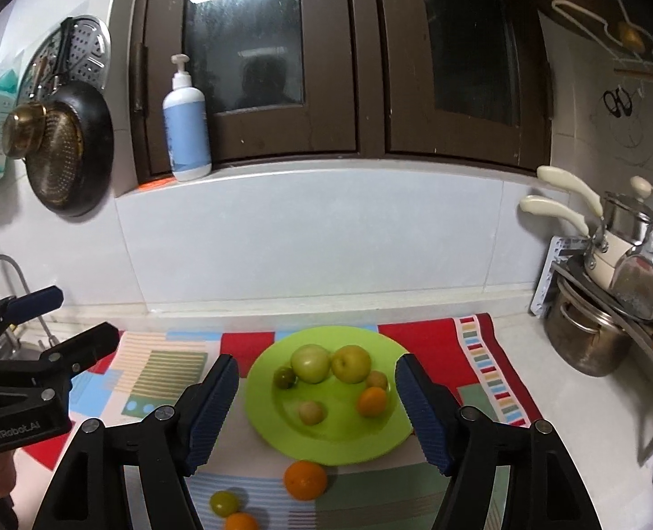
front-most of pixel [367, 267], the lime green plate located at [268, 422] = lime green plate located at [268, 422]
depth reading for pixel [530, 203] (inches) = 13.0
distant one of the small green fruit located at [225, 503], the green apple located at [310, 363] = green apple
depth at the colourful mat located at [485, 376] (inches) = 12.5
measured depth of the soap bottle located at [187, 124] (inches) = 11.8
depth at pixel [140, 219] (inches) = 13.3
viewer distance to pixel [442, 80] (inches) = 13.4
